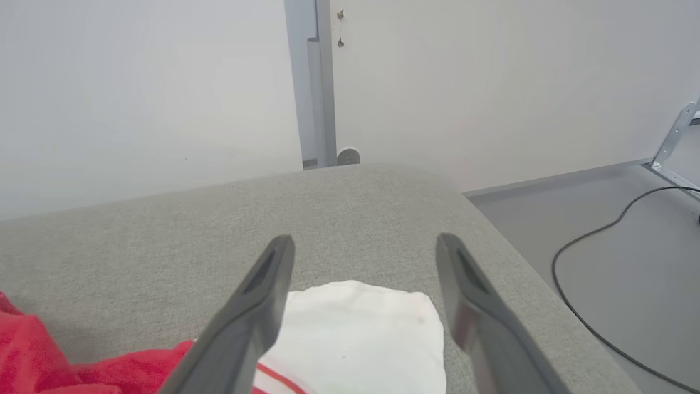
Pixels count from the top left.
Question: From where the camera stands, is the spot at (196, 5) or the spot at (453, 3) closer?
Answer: spot at (196, 5)

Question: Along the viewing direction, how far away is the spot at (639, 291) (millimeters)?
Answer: 681

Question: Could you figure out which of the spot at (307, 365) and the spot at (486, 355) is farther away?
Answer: spot at (307, 365)

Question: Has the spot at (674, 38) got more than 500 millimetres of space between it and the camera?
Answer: Yes

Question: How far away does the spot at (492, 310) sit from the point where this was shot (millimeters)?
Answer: 75

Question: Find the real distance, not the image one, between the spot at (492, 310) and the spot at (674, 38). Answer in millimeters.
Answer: 983

